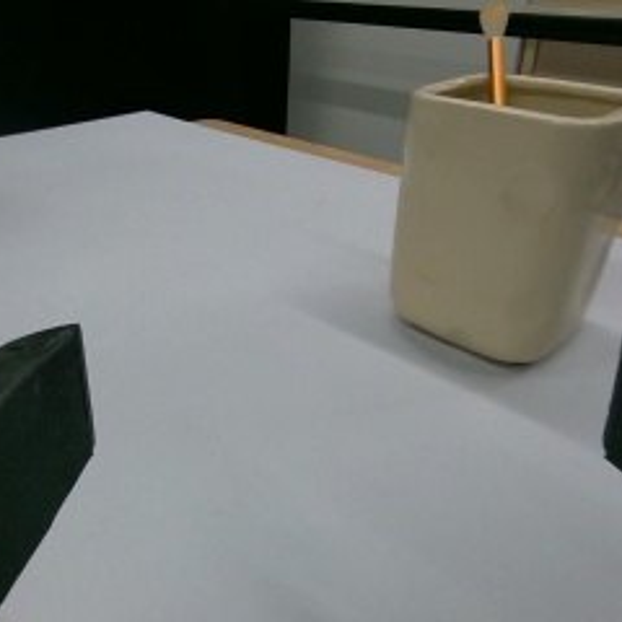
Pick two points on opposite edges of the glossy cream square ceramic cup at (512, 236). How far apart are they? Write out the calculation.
True size ≈ 13.1 cm
Edges: (495, 359), (535, 80)
Size in the image = √((535 − 495)² + (359 − 80)²) = 282 px
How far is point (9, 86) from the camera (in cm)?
118.4
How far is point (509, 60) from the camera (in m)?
1.343
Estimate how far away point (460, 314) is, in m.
0.244
